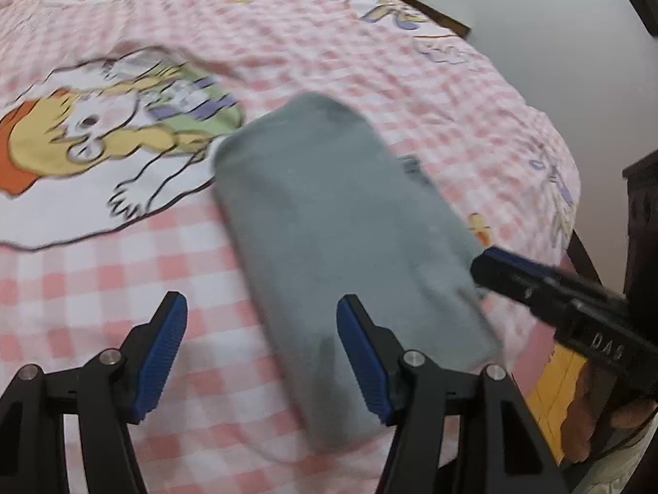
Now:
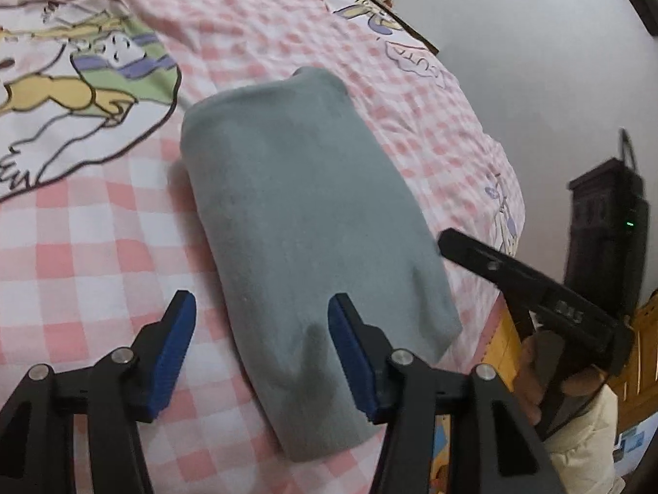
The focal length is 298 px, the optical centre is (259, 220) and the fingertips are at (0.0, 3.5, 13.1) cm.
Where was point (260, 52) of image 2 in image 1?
[305, 75]
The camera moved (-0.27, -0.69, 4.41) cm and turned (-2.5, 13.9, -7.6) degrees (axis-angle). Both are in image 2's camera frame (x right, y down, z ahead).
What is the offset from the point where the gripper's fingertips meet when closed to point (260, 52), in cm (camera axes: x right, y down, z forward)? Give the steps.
Same point in image 1: (305, 75)
Lens distortion: too large to triangulate
Depth ≈ 28.5 cm
Right of the camera ≈ 0.1 cm
Down from the camera ≈ -18.1 cm
From the fingertips = (right, down, depth) − fingertips = (0.1, -18.1, 28.5) − (0.0, 3.5, 13.1) = (0.1, -21.6, 15.4) cm
If I closed now, would that point be between the fingertips? no
